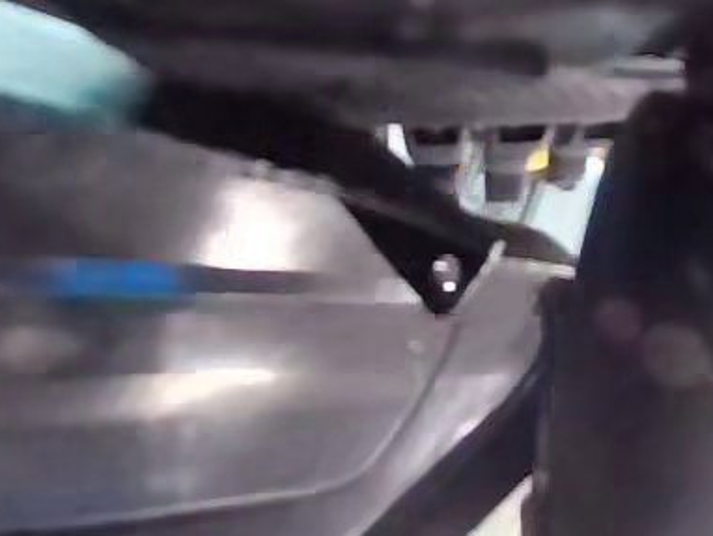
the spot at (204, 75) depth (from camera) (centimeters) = 6
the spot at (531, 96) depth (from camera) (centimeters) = 7
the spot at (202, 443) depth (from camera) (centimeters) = 15
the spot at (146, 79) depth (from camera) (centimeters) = 9
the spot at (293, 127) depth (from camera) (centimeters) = 8
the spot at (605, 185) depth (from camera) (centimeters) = 6
